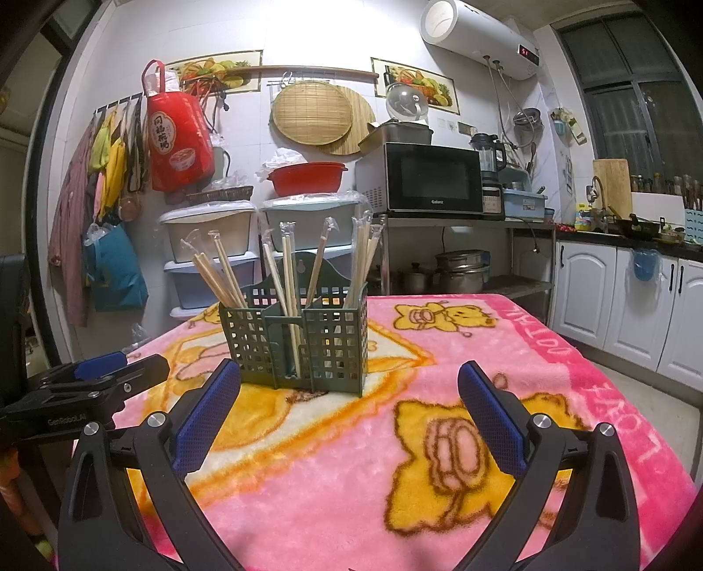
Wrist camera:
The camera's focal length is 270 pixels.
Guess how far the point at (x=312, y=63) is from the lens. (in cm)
Its depth is about 100.7 cm.

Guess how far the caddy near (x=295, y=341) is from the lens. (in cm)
Its depth is about 29.8 cm.

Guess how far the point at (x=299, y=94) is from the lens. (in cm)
Its depth is about 101.0 cm.

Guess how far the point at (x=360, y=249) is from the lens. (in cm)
Its depth is about 31.9 cm.

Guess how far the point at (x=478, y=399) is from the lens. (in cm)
Its depth is about 8.9 cm.

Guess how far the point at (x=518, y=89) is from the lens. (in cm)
Its depth is about 132.6 cm.

